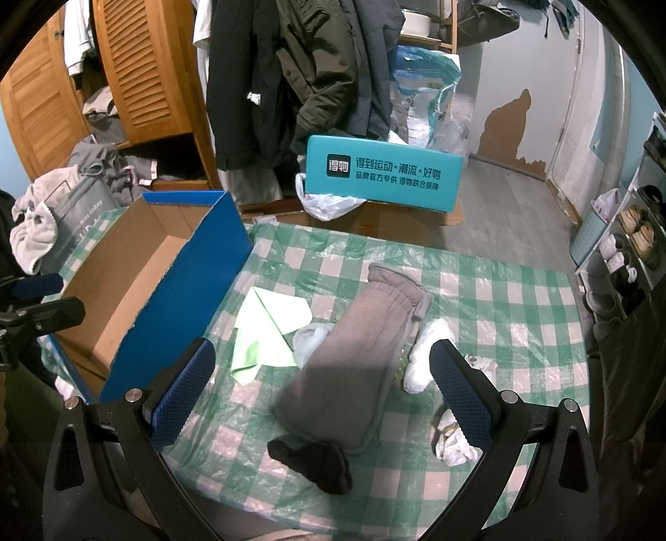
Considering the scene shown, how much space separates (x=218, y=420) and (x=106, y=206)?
0.74 meters

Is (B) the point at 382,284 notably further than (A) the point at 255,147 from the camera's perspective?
No

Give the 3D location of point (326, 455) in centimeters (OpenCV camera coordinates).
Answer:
(0.4, 17.6, 19.6)

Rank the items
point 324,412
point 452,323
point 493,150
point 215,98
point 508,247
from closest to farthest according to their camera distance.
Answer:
point 324,412 → point 452,323 → point 215,98 → point 508,247 → point 493,150

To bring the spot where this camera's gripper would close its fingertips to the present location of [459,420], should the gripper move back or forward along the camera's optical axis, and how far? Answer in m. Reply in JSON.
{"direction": "back", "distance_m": 0.059}

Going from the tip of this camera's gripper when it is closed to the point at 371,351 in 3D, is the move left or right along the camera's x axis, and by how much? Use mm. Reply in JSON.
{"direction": "right", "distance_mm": 49}

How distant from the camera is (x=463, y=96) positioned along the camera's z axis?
2.414ft

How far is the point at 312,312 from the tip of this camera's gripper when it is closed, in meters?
0.21

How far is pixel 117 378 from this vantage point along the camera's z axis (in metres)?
0.17

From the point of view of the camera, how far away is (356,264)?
381 millimetres

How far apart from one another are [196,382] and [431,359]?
3.87 inches

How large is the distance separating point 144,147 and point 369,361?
1269 millimetres

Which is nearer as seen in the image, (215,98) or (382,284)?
(382,284)

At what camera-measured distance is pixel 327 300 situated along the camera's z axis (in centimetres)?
35.3

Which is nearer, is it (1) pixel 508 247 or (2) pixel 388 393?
(2) pixel 388 393

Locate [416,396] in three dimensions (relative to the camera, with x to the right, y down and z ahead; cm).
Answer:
(11.3, 15.3, 26.7)

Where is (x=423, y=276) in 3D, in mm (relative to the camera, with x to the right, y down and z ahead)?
(149, 11, 359)

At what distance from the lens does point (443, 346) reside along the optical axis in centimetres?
9.3

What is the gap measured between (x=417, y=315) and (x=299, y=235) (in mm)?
231

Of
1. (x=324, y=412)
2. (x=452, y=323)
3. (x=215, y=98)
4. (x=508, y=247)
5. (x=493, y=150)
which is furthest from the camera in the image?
(x=493, y=150)

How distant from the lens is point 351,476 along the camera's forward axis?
0.20 meters

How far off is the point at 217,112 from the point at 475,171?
4.562ft

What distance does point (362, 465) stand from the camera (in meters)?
0.22

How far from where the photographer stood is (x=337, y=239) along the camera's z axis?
39.9 centimetres

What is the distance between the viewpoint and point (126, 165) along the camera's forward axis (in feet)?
2.70

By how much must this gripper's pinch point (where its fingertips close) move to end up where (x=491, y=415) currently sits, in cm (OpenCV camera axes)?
(4.9, 0.7, -7.5)

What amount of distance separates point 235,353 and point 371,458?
19.9cm
